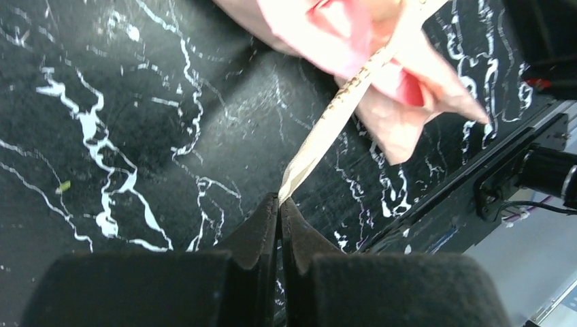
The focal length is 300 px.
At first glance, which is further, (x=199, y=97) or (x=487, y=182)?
(x=487, y=182)

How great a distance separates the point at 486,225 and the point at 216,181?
42.6 cm

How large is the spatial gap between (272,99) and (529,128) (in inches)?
15.88

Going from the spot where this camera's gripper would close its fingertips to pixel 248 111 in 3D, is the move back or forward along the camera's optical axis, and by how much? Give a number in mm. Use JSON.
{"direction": "forward", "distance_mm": 78}

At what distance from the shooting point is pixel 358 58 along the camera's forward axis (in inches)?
7.84

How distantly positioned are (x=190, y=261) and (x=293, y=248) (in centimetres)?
5.0

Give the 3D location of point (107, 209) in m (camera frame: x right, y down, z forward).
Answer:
(-0.124, 0.030, 0.205)

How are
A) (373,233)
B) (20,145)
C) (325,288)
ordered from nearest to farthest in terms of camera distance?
(325,288), (20,145), (373,233)

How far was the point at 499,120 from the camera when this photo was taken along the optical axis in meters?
0.378

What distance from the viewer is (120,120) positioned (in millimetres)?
192

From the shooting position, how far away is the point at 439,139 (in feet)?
1.102

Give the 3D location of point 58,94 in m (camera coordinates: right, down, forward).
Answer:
(-0.134, -0.043, 0.173)

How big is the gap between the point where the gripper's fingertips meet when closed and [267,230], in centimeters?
5.5

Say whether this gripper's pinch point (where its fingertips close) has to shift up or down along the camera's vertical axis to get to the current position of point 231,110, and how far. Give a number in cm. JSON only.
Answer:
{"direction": "up", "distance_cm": 6.0}

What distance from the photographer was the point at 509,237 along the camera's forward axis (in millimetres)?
492

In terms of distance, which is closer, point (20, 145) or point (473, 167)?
point (20, 145)

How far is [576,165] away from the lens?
37.1 centimetres

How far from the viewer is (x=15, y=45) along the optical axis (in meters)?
0.159

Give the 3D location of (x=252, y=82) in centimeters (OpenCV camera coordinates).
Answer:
(-2.3, -6.3, 22.2)

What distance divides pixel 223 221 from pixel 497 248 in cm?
48.1

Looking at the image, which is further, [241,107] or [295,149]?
[295,149]

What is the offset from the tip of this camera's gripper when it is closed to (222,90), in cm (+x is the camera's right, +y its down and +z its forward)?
(-4.2, -7.3, 6.5)

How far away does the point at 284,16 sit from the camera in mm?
172

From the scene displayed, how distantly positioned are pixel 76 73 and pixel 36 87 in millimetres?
22

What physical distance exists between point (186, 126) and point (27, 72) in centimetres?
9.2

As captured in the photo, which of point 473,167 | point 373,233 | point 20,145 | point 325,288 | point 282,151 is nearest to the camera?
point 325,288

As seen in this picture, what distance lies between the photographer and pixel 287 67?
9.09 inches
